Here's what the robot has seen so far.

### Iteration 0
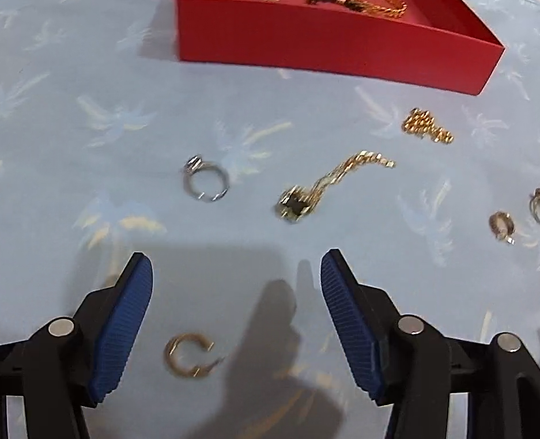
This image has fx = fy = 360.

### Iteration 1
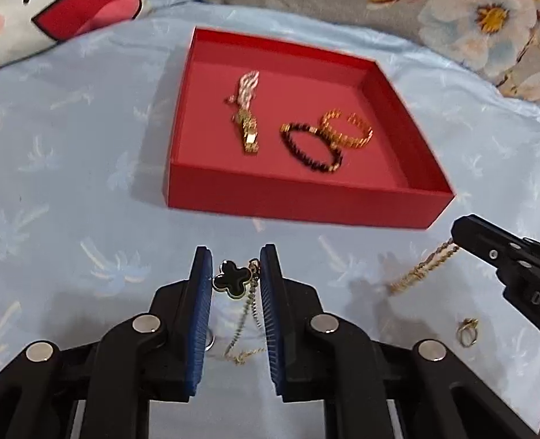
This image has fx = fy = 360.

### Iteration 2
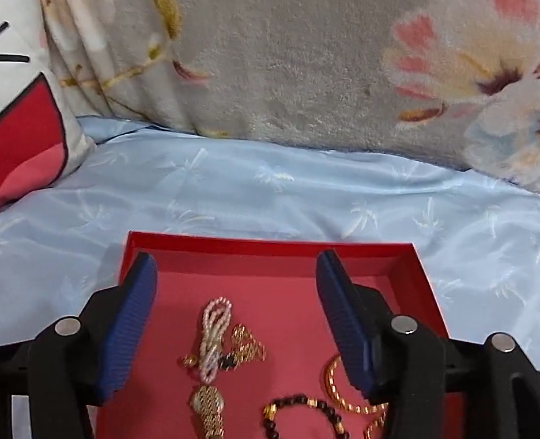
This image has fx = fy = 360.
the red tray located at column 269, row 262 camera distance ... 29 centimeters
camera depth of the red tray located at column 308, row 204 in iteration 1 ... 27 centimeters
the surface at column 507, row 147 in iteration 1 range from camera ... 46 centimeters
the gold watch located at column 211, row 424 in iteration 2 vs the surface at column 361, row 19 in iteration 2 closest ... The gold watch located at column 211, row 424 in iteration 2
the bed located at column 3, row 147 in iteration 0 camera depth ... 16 centimeters
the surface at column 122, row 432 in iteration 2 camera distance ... 19 centimeters
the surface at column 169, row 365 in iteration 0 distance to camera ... 12 centimeters
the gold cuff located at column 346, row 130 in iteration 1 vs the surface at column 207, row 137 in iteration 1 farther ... The gold cuff located at column 346, row 130 in iteration 1
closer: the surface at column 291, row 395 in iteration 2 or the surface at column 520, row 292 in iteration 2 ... The surface at column 291, row 395 in iteration 2
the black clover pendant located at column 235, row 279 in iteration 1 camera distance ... 13 centimeters
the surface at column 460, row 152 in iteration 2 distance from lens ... 40 centimeters
